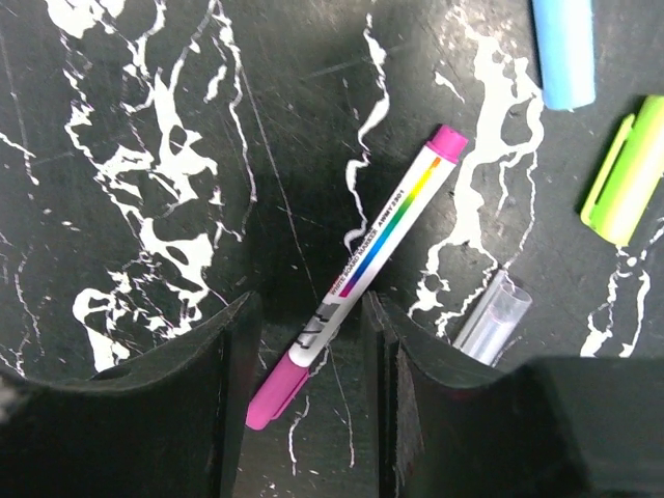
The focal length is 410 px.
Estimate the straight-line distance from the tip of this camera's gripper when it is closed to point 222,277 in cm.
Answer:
3.5

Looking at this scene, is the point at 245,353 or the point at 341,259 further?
the point at 341,259

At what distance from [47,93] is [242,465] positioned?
0.18 metres

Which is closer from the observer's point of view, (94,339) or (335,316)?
(335,316)

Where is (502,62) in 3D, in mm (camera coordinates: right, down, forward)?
(48, -53, 114)

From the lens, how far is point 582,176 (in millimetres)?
125

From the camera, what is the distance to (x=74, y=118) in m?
0.13

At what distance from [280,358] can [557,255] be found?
0.11m

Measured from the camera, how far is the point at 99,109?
0.13m

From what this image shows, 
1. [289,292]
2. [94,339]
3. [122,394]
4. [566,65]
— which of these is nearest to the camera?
[122,394]

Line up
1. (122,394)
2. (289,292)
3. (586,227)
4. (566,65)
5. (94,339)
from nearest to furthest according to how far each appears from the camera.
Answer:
(122,394) < (566,65) < (586,227) < (289,292) < (94,339)

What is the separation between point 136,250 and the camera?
153mm

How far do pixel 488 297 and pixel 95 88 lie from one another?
5.80 inches

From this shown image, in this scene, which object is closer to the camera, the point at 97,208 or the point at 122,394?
the point at 122,394

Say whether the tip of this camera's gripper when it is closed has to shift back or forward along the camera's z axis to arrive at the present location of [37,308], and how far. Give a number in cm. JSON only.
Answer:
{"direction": "forward", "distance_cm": 2.1}

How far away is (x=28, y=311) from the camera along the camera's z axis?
0.564ft

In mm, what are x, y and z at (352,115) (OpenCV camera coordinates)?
(6, -42, 124)

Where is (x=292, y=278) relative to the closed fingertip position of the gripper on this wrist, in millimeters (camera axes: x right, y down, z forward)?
(-7, -7, 2)

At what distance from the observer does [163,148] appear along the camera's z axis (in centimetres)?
13.5

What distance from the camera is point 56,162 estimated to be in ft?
0.46

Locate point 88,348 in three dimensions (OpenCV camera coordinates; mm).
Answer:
(-107, 42, 177)

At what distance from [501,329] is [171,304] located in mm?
125

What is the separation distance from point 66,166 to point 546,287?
0.567ft

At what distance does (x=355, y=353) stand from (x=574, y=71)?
11.8 centimetres

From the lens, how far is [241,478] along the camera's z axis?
206 mm

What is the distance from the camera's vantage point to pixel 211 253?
0.493 ft

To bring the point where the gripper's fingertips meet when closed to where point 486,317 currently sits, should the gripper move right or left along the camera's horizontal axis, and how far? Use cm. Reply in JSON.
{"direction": "right", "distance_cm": 6.2}
